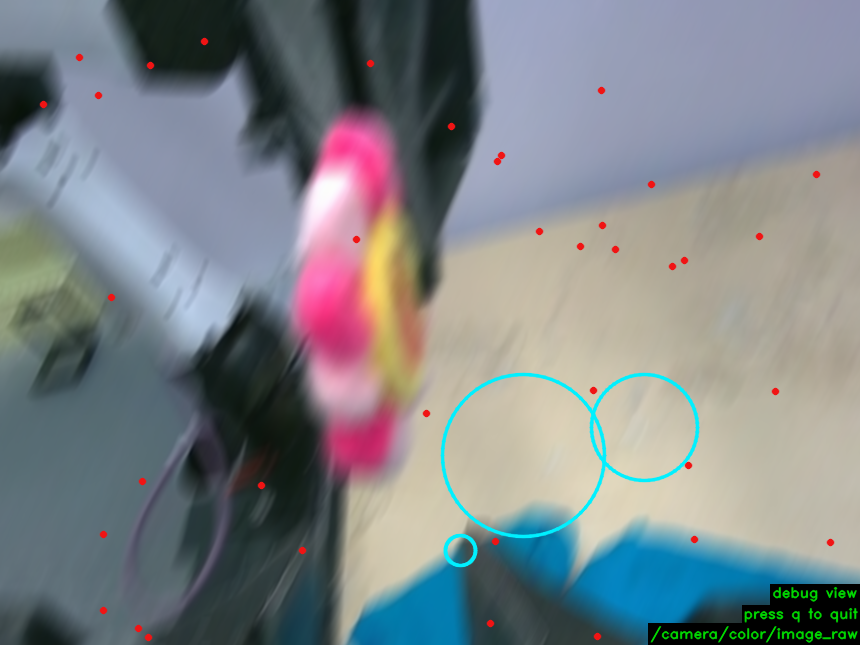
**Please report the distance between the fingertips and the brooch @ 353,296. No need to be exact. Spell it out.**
Six centimetres

